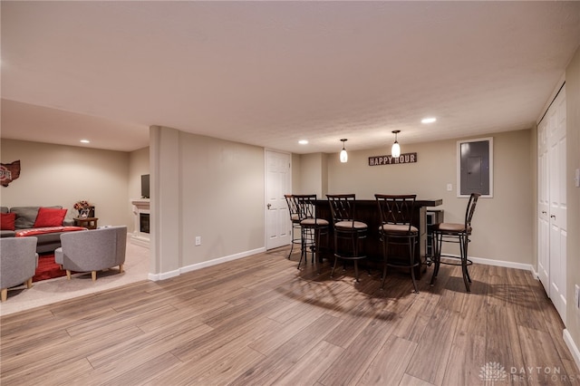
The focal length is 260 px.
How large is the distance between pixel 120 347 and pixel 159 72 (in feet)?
7.17

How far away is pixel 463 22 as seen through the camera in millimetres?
1456

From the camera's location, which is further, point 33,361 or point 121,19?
point 33,361

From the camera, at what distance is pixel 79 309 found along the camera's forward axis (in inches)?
106

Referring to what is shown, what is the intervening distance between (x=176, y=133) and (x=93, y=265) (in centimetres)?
215

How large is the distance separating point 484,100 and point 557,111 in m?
0.59

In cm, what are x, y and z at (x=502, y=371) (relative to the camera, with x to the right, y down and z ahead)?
(140, 118, 170)

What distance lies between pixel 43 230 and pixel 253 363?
5.16 m

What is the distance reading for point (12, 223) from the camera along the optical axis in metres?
4.89

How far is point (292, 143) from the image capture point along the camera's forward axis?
5000mm

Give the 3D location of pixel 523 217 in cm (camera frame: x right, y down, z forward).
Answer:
(360, 38, 396)

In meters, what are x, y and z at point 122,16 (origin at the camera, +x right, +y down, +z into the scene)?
(-0.91, -0.95, 1.39)

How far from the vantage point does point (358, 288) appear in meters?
3.20

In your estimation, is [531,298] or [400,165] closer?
[531,298]

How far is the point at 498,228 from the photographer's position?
4145mm

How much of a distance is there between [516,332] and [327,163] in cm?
455

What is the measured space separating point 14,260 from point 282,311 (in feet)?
10.2

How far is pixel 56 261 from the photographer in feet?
11.8

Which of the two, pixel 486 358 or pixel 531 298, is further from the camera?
pixel 531 298

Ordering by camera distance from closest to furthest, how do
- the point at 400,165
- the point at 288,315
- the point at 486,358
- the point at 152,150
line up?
1. the point at 486,358
2. the point at 288,315
3. the point at 152,150
4. the point at 400,165

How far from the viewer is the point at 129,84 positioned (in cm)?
227

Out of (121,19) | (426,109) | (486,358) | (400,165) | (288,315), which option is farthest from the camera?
(400,165)

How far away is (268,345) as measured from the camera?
2023 mm
